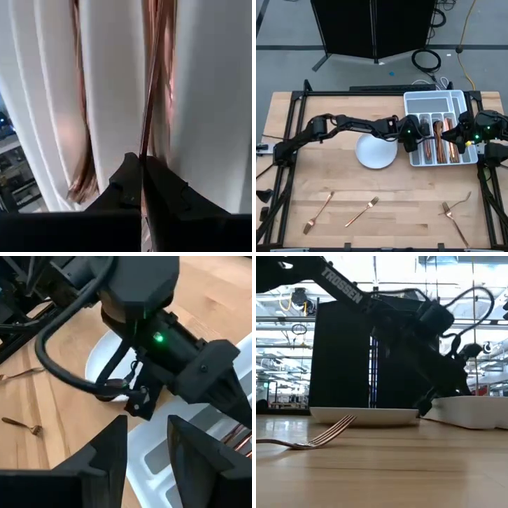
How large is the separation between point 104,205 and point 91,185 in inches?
5.52

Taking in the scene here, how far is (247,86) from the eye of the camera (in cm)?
9.3

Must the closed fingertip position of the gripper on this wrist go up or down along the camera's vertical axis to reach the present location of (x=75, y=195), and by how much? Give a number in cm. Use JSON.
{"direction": "down", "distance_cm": 4.1}

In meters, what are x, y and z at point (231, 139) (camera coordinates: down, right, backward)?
(0.006, 0.050, -0.106)

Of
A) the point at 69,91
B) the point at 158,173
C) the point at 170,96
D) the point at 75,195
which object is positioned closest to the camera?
the point at 158,173

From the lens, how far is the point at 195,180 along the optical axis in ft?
0.413

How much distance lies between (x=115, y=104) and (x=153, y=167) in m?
0.055

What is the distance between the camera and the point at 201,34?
9.5 centimetres

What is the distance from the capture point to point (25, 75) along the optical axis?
20.5 centimetres

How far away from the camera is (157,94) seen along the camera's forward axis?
0.121 metres

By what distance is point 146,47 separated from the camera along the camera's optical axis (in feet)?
0.382

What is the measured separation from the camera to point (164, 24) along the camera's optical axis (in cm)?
10.5

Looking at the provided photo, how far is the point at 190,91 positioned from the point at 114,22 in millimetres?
52

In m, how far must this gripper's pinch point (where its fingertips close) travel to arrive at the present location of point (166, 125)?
0.028

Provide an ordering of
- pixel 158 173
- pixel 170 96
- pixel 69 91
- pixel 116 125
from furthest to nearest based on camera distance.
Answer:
pixel 69 91, pixel 116 125, pixel 170 96, pixel 158 173

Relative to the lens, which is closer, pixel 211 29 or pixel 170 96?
pixel 211 29

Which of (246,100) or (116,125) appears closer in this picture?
(246,100)

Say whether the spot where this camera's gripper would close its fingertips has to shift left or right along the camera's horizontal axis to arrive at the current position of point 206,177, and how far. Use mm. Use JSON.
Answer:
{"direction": "right", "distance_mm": 33}

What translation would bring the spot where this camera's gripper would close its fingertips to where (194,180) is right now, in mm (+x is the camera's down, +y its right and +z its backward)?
(10, 28, -17)

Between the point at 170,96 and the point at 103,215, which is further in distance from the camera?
the point at 170,96

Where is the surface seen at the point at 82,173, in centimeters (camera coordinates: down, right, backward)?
(4.1, -3.7, -19.3)

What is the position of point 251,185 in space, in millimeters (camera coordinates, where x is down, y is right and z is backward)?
(30, 63, -112)

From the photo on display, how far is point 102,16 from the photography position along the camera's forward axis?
115 millimetres

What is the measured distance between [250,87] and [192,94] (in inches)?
0.98

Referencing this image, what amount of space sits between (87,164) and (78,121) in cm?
3.9

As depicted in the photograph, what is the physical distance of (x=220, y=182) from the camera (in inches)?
4.65
